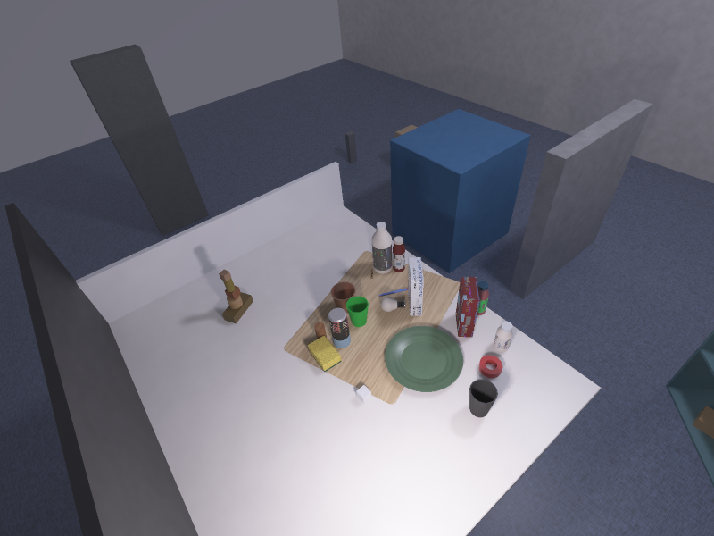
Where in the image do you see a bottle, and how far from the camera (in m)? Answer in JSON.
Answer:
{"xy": [503, 337], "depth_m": 1.138}

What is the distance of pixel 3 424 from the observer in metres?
2.049

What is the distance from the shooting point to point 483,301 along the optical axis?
1237 millimetres

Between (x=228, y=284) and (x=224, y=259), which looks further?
(x=224, y=259)

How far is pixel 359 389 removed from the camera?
3.612ft

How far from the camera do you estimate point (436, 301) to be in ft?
4.389

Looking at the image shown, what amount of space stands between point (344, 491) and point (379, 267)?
719 mm

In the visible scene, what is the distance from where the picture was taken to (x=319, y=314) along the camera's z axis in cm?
133.6

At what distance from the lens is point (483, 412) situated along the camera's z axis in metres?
1.020

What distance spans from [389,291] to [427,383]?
368 mm

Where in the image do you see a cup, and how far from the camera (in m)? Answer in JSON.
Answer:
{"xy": [357, 306], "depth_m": 1.295}

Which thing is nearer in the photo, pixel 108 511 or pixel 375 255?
pixel 108 511

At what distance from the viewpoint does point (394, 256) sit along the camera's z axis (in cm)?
140.9

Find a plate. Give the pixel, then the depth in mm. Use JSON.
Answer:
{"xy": [424, 358], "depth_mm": 1181}

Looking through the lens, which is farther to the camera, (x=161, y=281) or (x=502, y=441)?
(x=161, y=281)

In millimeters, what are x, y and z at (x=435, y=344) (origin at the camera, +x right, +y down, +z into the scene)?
(235, 227, 1213)

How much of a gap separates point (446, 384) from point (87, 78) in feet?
8.351

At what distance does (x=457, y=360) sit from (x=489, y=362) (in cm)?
9.0

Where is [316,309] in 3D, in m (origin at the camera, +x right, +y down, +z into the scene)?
(-0.135, 0.138, 1.353)

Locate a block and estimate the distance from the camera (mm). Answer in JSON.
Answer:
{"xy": [238, 312], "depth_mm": 1336}

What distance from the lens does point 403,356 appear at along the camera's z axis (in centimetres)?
119.1
